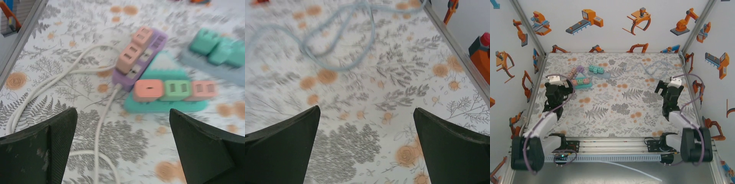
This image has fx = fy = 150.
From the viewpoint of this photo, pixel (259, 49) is 0.335 m away.
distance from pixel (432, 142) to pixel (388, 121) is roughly 0.149 m
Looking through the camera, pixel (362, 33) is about 0.344 m away.
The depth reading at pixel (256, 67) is 0.315 m.
